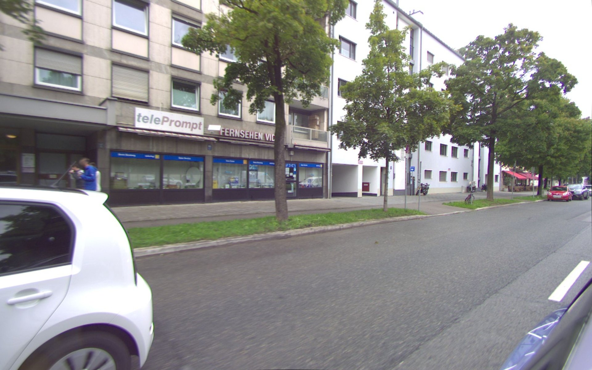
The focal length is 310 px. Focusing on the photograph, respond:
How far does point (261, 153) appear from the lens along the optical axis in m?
16.9

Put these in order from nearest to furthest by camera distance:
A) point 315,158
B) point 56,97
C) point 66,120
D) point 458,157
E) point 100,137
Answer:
point 66,120, point 56,97, point 100,137, point 315,158, point 458,157

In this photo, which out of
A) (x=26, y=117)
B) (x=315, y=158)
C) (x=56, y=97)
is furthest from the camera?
(x=315, y=158)

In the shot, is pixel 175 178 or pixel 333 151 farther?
pixel 333 151

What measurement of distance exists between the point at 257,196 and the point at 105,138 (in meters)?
7.73

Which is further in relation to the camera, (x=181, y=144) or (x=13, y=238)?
(x=181, y=144)

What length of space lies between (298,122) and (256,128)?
17.3 ft

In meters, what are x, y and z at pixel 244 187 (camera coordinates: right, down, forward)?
(-2.56, 0.29, 16.64)

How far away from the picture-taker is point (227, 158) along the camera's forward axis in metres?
15.7

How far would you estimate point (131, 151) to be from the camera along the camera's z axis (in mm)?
12678

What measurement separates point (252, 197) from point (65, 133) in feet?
28.9

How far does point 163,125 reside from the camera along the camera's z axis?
13.4 metres

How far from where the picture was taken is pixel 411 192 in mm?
28589

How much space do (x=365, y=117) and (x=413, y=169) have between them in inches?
630

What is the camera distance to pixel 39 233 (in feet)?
9.18

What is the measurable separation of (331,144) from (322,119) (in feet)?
5.56

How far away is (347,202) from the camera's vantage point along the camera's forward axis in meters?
18.3

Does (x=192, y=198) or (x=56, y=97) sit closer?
(x=56, y=97)

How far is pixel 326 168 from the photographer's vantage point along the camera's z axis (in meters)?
20.5

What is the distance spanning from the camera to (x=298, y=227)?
9.40m

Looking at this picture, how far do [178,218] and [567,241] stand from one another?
1096 centimetres

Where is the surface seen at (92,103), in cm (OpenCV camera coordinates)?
(-760, -286, 1167)

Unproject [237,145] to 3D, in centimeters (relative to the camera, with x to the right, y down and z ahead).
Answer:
(-284, -180, 1583)
